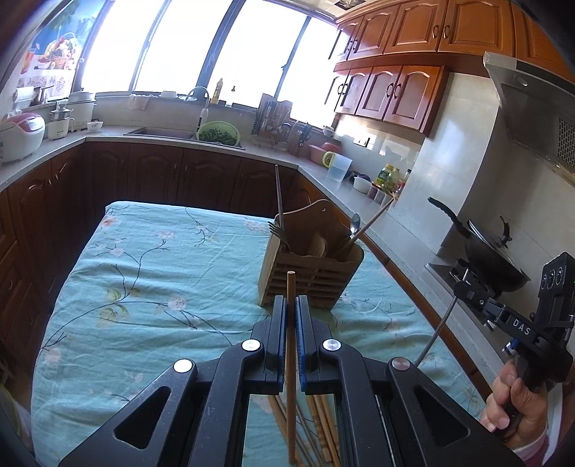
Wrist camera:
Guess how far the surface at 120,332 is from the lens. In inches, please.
Somewhere near 9 inches.
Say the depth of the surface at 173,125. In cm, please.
Somewhere near 147 centimeters.
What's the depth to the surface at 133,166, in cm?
The depth is 108 centimeters.
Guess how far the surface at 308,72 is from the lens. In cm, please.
166 centimeters from the camera.
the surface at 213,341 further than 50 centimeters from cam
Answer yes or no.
no
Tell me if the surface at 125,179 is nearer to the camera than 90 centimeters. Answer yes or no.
no
